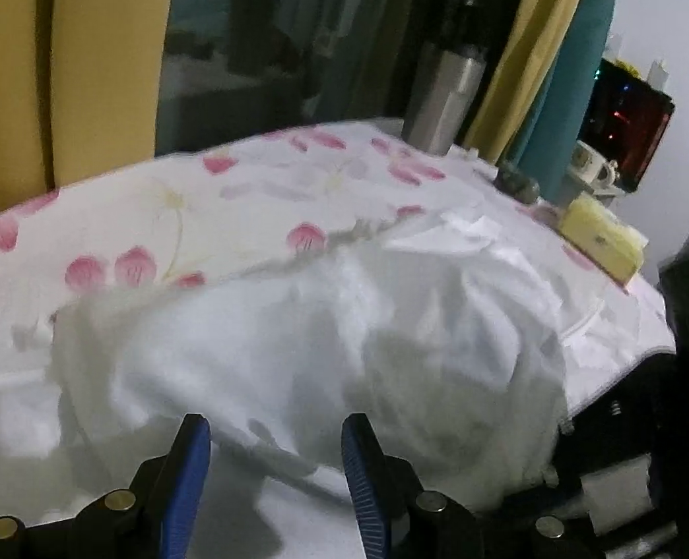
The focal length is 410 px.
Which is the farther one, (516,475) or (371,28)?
(371,28)

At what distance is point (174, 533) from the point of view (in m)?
0.067

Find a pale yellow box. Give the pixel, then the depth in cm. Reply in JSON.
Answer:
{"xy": [602, 233], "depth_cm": 41.5}

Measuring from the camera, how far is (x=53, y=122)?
22.4 centimetres

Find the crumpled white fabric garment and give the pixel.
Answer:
(321, 348)

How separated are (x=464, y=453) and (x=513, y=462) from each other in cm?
2.5

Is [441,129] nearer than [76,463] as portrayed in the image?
No

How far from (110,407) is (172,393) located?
2.5cm

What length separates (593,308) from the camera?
347 mm

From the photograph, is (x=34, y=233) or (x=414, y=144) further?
(x=414, y=144)

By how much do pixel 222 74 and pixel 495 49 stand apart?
635 millimetres

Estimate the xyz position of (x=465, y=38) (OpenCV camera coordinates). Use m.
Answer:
(0.306, -0.570, 0.810)

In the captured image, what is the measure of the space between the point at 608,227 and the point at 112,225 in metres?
0.511

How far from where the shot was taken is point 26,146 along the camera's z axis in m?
0.223

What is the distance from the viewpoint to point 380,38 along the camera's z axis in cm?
94.6

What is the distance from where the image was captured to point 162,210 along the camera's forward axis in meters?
0.281

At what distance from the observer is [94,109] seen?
24.4 cm

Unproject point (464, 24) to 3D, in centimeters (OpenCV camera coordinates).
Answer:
(30.1, -59.0, 77.9)

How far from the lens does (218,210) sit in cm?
30.0
